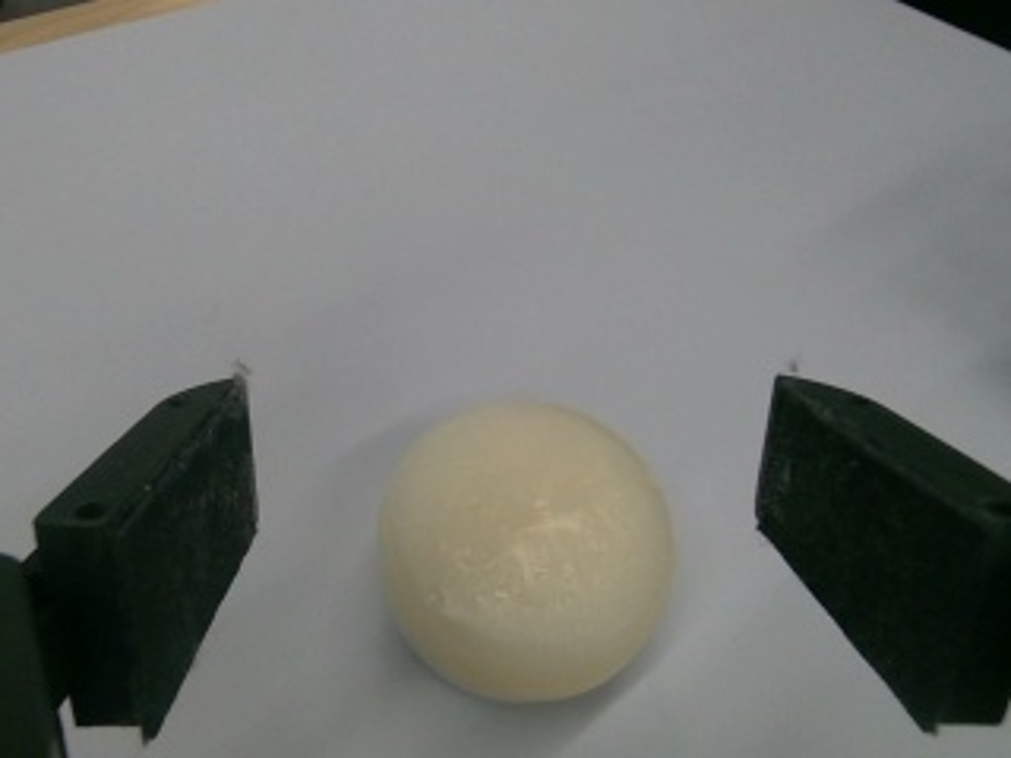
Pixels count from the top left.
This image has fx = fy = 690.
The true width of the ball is 6.3cm.
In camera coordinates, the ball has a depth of 14.3cm.
